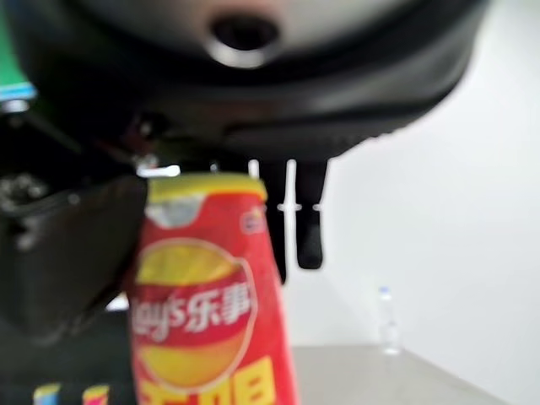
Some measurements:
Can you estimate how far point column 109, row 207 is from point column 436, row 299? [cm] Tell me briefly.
Measured in 3D, the distance from point column 436, row 299 to point column 109, row 207 is 105 centimeters.

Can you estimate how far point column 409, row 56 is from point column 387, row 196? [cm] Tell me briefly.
Measured in 3D, the distance from point column 387, row 196 to point column 409, row 56 is 85 centimeters.

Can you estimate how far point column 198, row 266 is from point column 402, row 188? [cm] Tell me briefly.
Measured in 3D, the distance from point column 402, row 188 to point column 198, row 266 is 88 centimeters.

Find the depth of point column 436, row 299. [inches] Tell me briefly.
Point column 436, row 299 is at a depth of 34 inches.

